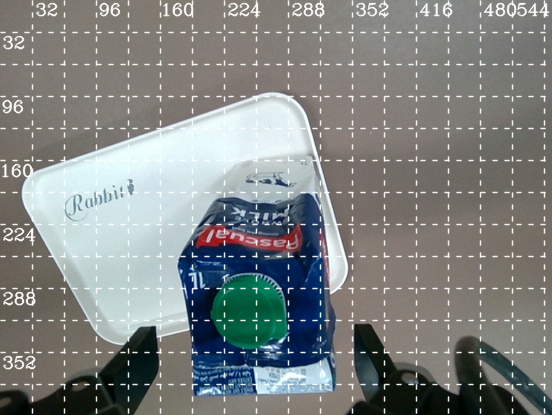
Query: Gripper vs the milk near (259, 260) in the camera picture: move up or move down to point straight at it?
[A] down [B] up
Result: [B]
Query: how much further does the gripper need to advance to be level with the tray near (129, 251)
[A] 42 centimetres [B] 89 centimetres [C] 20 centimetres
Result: [C]
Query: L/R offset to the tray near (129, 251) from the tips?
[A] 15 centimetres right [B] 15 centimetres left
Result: [B]
